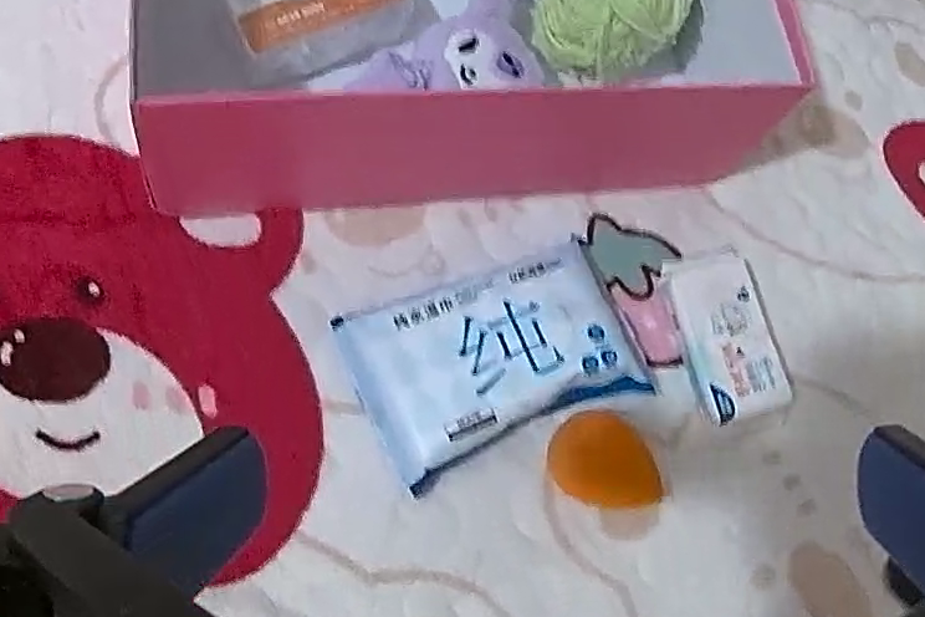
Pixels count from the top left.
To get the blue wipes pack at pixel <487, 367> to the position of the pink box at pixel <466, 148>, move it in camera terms 8 millimetres left, 92 millimetres up and 4 millimetres back.
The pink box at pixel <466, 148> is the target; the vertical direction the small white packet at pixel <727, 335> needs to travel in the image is up.
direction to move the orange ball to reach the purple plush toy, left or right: left
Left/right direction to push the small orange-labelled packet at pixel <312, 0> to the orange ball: right.
